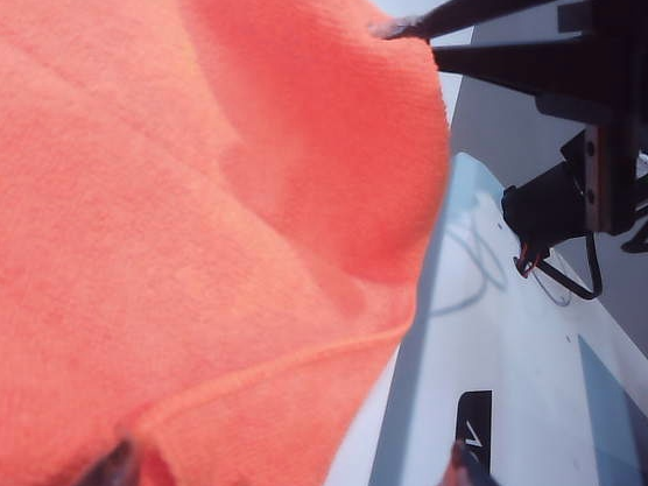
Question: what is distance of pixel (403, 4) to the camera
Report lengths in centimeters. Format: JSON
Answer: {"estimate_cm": 43.4}

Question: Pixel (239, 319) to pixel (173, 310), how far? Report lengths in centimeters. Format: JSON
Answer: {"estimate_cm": 2.4}

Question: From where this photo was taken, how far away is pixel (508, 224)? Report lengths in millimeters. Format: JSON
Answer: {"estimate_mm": 449}

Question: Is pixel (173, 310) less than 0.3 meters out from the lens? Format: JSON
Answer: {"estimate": true}

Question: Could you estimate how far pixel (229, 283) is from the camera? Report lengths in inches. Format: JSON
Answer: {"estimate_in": 7.0}

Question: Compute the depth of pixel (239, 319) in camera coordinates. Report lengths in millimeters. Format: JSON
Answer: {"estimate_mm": 174}

